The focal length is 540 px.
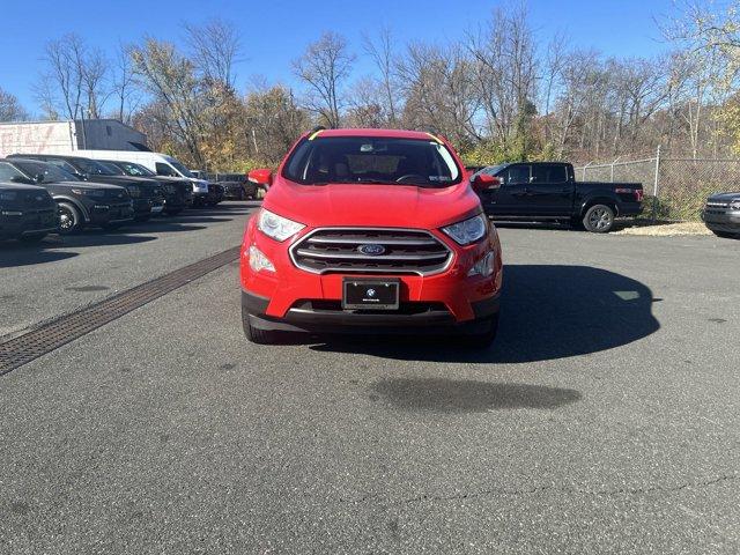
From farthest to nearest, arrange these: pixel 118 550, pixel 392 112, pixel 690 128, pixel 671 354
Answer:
pixel 392 112 > pixel 690 128 > pixel 671 354 > pixel 118 550

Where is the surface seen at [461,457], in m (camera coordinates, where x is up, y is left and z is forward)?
(-0.94, -0.48, 2.84)

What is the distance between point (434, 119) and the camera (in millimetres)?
38125

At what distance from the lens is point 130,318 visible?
17.6 feet

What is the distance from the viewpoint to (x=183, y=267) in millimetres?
8320

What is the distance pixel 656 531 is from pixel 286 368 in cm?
256

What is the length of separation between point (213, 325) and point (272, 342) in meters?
0.89

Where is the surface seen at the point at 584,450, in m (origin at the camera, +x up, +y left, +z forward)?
(-0.93, -1.15, 2.92)

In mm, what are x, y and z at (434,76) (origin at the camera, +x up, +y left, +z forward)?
(13828, -4423, 37500)

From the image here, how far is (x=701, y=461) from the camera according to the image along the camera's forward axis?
2.82 metres

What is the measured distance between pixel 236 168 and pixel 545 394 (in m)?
49.1

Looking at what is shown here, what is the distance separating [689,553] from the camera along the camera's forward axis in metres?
2.14

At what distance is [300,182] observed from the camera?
4738 mm

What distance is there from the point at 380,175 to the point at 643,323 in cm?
301

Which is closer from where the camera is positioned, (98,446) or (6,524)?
(6,524)

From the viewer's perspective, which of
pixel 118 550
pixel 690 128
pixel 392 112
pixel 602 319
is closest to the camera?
pixel 118 550

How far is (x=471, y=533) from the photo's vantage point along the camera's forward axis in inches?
88.5

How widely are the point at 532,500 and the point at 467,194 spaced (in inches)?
100

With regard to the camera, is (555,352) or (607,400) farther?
(555,352)

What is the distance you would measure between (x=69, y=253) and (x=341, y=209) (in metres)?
7.73

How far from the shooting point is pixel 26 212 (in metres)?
10.0

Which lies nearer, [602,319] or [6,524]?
[6,524]

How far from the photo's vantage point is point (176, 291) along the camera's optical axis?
6590 millimetres
